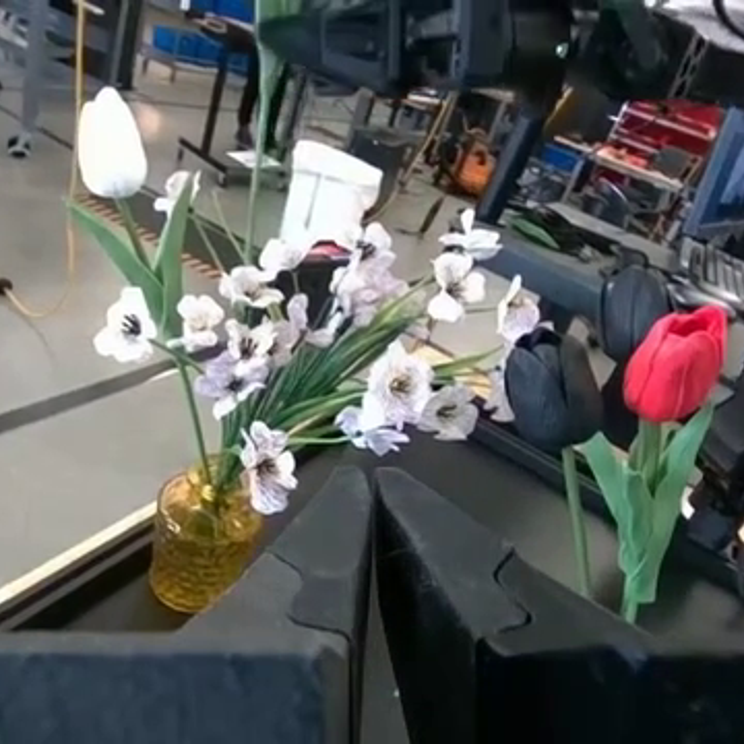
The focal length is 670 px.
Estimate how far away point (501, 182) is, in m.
1.139
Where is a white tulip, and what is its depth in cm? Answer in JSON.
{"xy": [110, 147], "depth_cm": 31.5}
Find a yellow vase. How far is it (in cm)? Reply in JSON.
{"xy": [207, 523], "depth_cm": 43.6}
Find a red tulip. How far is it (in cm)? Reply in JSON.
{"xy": [674, 362], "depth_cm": 24.7}
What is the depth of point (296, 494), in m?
0.614
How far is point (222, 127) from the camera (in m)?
5.152
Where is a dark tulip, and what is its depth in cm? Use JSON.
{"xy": [550, 385], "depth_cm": 25.1}
